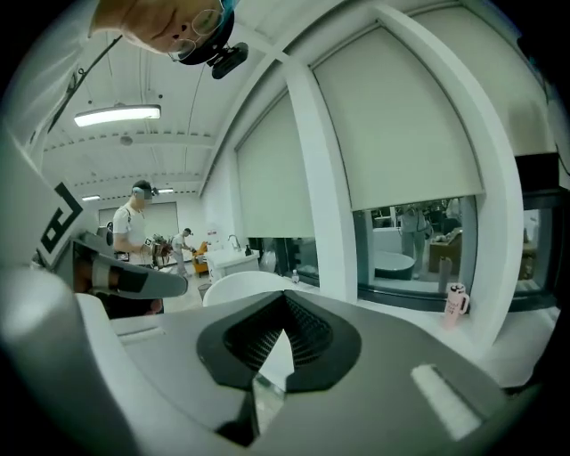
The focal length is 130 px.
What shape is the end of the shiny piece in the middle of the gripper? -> It narrows to a point, a bit like a blade tip.
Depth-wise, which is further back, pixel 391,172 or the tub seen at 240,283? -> the tub seen at 240,283
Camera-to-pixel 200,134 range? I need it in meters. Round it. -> around 1.9 m
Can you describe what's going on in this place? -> This is a wide fisheye view of a bright white room with tall windows partly covered by pale blinds. A gripper fills the foreground, and a person wearing glasses and headgear leans in at the top. Other people in white tops stand farther back in the room, and a pink cup-like container sits by the window on the right.
